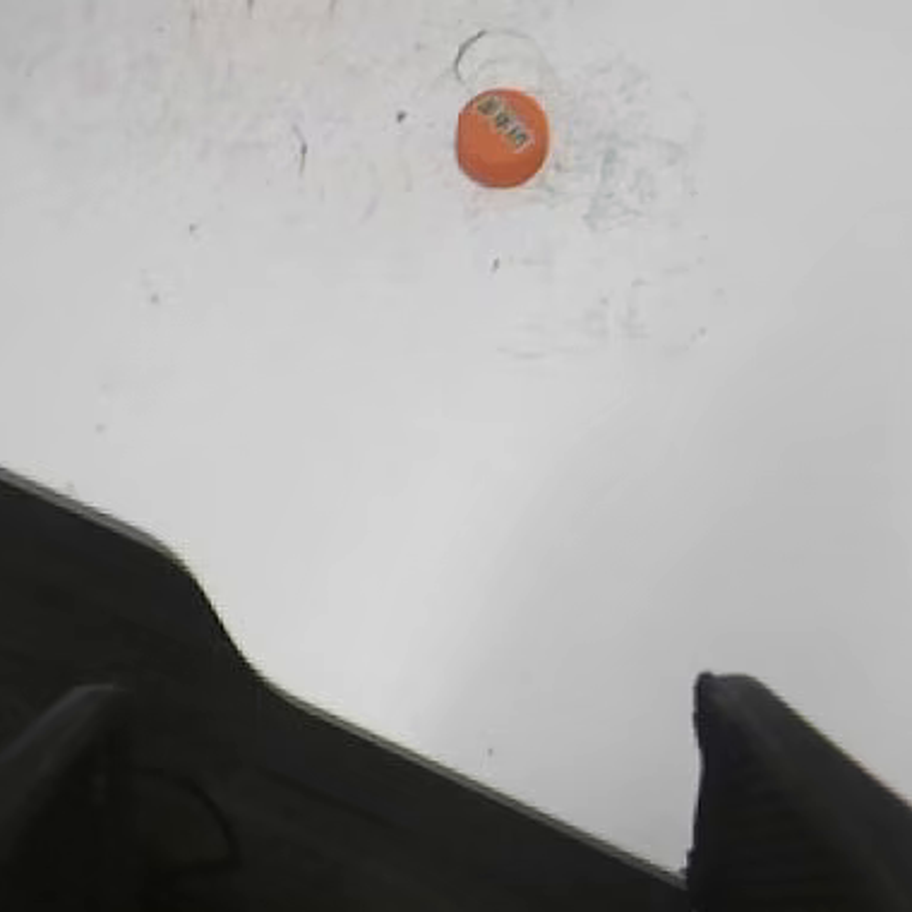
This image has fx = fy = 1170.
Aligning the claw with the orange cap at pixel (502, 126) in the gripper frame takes 1.3 inches right and 1.4 inches up.
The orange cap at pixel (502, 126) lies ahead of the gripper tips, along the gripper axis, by 11.3 inches.
